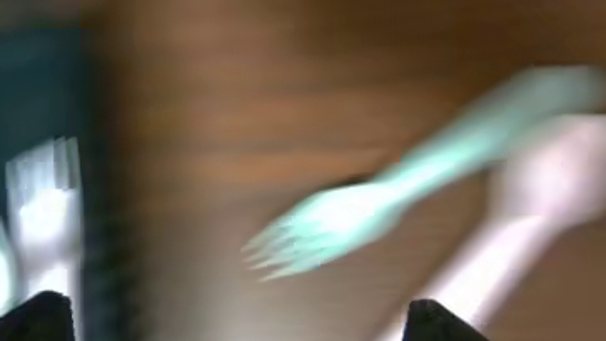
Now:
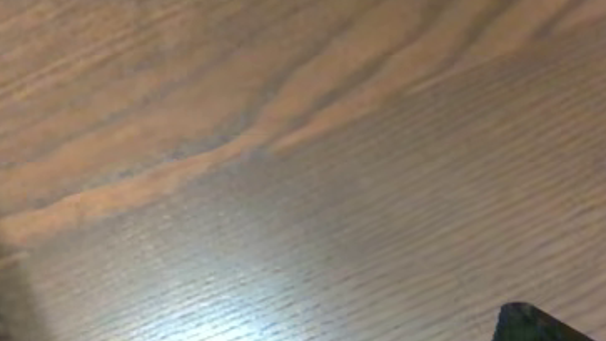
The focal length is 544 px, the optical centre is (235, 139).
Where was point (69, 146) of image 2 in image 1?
[310, 93]
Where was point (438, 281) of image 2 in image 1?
out of view
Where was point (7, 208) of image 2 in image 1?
[220, 139]
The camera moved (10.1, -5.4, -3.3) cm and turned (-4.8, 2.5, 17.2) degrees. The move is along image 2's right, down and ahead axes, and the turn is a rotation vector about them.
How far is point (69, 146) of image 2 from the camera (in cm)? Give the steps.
Match in image 1: (310, 93)
Lens distortion: small
Without the rotation = (310, 93) rotated by (4.8, -2.5, -17.2) degrees = (263, 31)
Disparity in x = 263 - 69 = 194 px
Pixels from centre = 263 - 235 = 28 px
Depth = (focal length × move right - pixels from centre × move ahead) / disparity = (544 × 10.1 - 28 × (-3.3)) / 194 = (5494.4 - (-92.4)) / 194 = 5586.8 / 194 = 28.8 cm
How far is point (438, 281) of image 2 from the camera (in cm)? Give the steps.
Match in image 1: out of view, so can't triangulate
Estimated depth ≈ 27.3 cm
